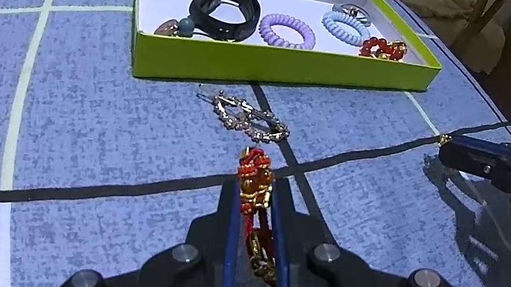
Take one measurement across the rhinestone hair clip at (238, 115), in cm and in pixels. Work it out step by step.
Real span ≈ 6.3 cm
Edges: (196, 94), (285, 139)
Span in the image = √((285 - 196)² + (139 - 94)²) = 100 px
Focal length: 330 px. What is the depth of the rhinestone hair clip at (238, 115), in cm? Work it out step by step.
Distance from the camera = focal length · real span / span in the image = 330 · 6.3 / 100 = 20.8 cm
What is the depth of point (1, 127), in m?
0.141
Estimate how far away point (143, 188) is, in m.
0.150
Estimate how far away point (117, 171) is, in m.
0.152
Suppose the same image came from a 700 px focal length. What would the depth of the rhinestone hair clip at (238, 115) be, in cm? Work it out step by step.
Distance from the camera = focal length · real span / span in the image = 700 · 6.3 / 100 = 44.1 cm
